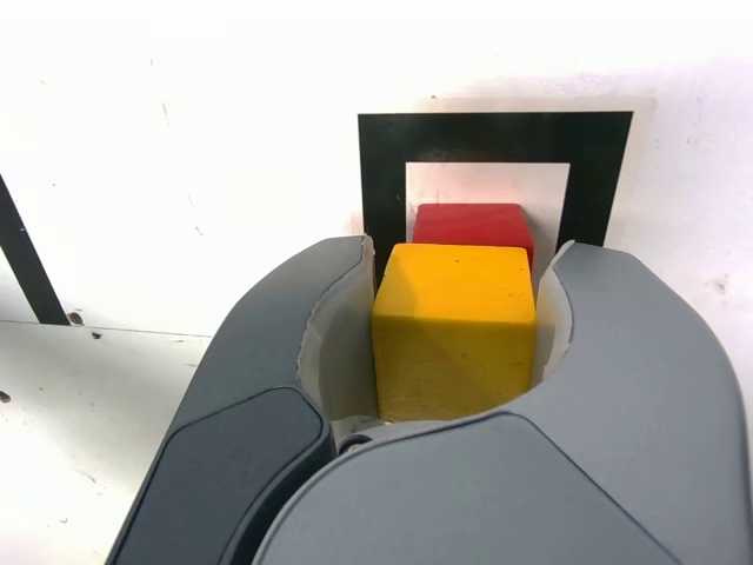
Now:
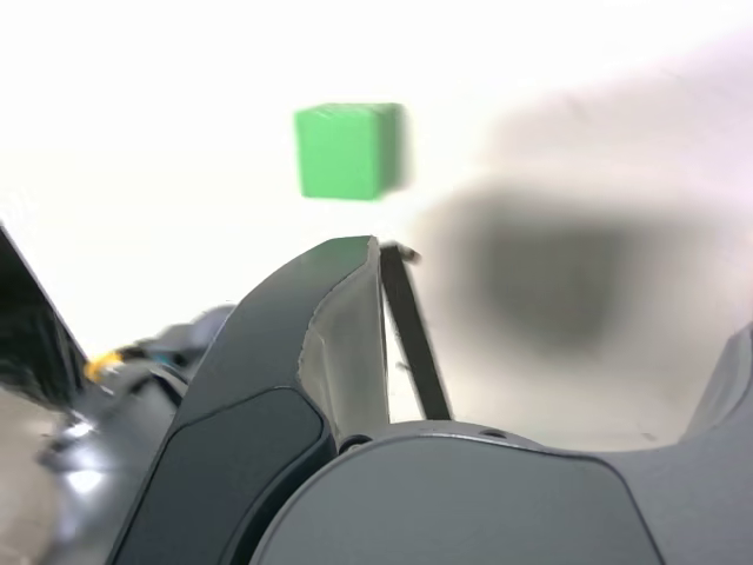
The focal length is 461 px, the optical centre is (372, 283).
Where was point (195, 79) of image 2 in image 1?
out of view
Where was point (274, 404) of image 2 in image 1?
on the gripper
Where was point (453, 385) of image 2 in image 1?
[47, 250]
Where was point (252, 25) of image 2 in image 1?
out of view
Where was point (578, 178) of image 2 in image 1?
out of view
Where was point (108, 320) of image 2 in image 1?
out of view
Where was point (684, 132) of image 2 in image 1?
out of view
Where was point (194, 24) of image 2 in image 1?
out of view
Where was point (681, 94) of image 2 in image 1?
out of view
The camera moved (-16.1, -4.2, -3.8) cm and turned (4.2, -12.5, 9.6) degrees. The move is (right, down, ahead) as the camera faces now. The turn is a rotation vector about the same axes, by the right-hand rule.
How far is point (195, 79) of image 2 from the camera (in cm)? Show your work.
In image 1: out of view, so can't triangulate
Depth by eye ~ 24.6 cm
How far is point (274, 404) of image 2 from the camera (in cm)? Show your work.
In image 1: it moves with the camera, so can't triangulate
Depth by eye ~ 7.2 cm
